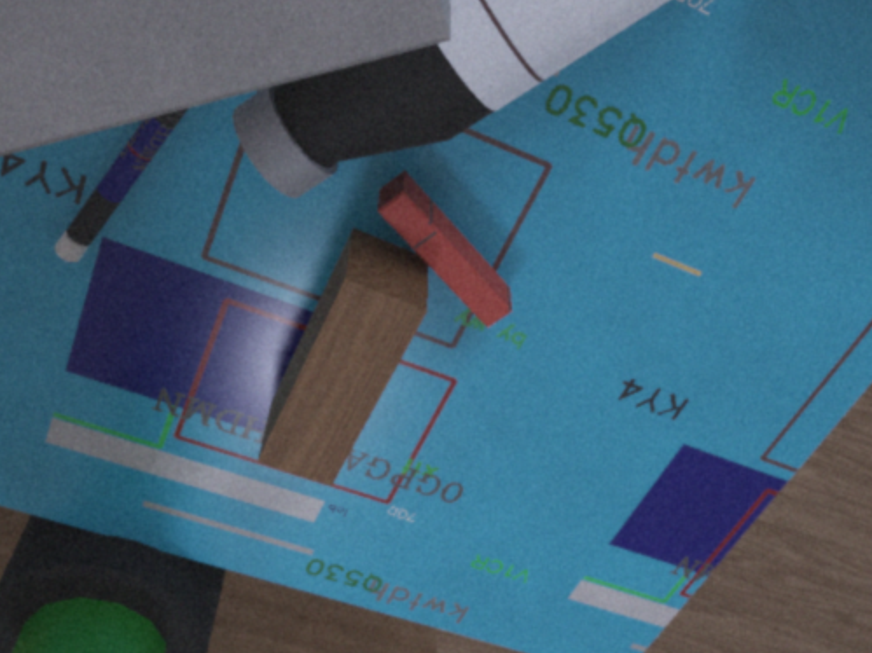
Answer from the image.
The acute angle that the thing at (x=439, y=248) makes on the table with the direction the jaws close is 51 degrees.
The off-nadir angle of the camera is 34 degrees.
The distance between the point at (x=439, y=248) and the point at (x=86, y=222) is 4.4 inches.
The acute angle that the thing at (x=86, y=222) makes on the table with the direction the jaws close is 51 degrees.
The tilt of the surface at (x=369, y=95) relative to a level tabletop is 22 degrees.
